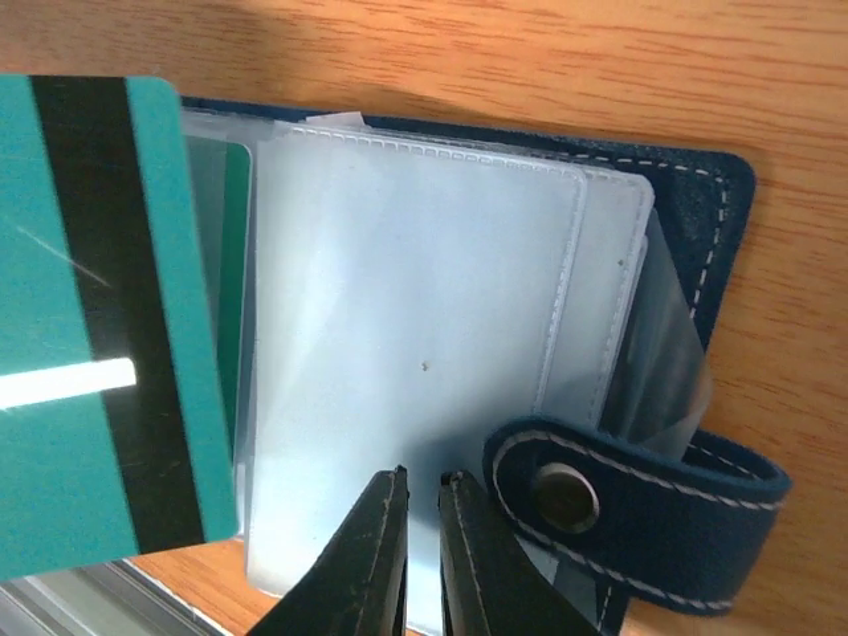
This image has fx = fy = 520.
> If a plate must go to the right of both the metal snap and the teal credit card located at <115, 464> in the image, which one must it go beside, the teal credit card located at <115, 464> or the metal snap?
The metal snap
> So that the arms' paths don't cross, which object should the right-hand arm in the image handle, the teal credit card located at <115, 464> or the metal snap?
The metal snap
